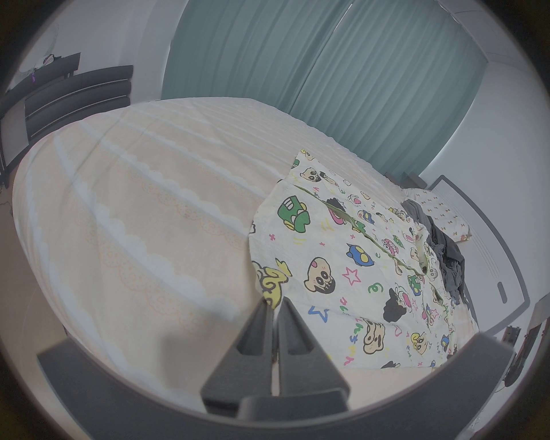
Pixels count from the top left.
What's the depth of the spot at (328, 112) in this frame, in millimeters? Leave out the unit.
1186
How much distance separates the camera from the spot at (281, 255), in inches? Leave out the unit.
5.4
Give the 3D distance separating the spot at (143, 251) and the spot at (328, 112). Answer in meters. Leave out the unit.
1.642
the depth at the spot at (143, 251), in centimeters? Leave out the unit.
9.4
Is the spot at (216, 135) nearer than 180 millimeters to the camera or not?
Nope
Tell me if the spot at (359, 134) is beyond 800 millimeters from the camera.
Yep
